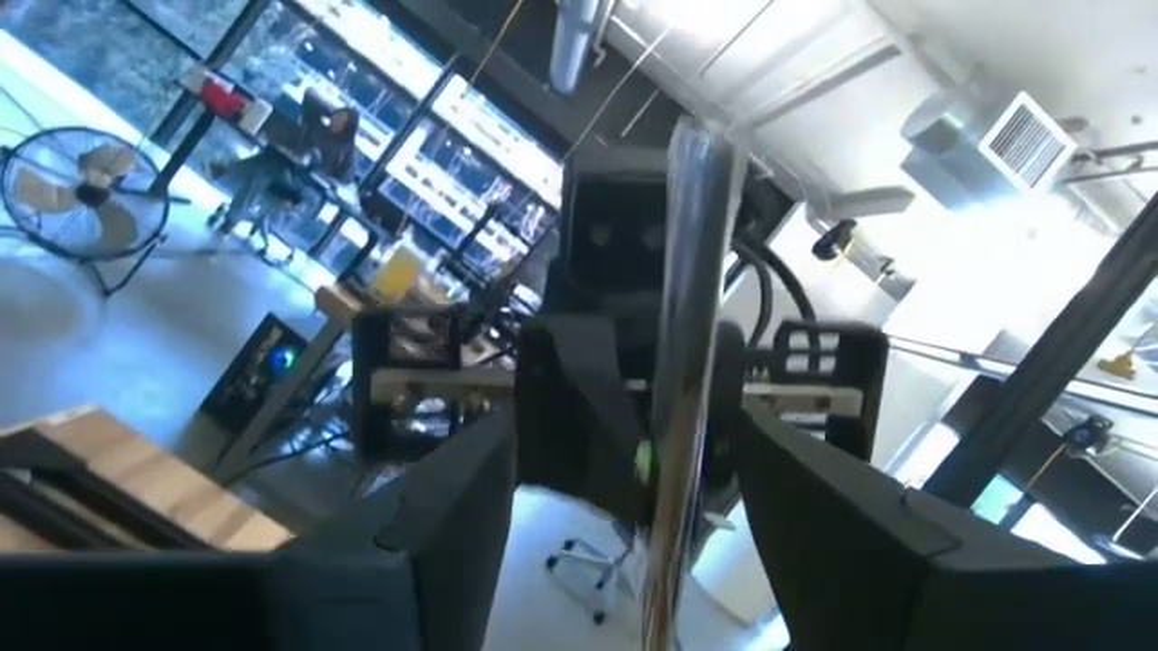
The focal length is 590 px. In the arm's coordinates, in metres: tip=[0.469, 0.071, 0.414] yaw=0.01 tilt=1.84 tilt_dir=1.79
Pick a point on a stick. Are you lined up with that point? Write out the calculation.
Stick: at (684, 344)
Where the gripper would land if lowered straight down: (637, 433)
Gap right in the image: about -0.004 m
Gap up in the image: about -0.008 m (measured parallel to the ground, though from here the point appears above the landing spot)
Image right, in the arm's axes = (cos(yaw), sin(yaw)) = (cos(0.01), sin(0.01)) = (1.000, 0.010)
Image up, in the arm's axes = (-sin(yaw), cos(yaw)) = (-0.010, 1.000)
Move = gap right * image right + gap up * image up = -0.004 * (1.000, 0.010) + (-0.008) * (-0.010, 1.000) = (-0.004, -0.008) m
Target = tip + move = (0.469, 0.071) + (-0.004, -0.008) = (0.465, 0.063) m
Length of the move = sqrt((-0.004)^2 + (-0.008)^2) = 0.009 m
Lined up (within 0.02 m)? 0.009 < 0.02, so yes
